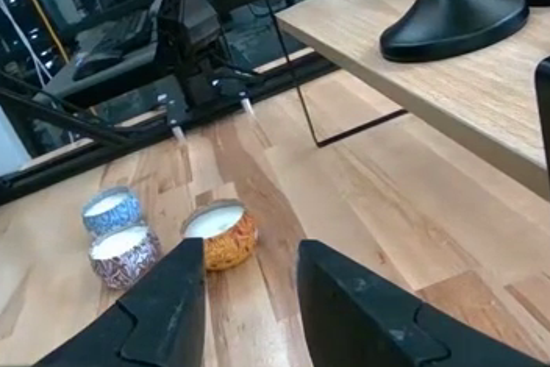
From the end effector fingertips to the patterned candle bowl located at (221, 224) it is 30.3 cm.
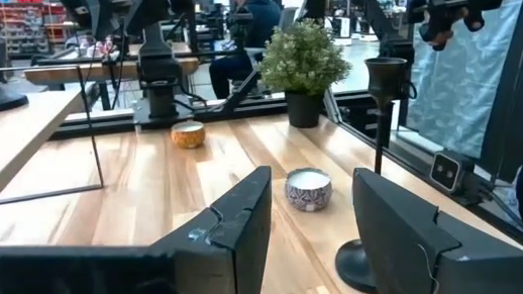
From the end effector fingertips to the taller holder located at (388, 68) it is 17.4 cm.
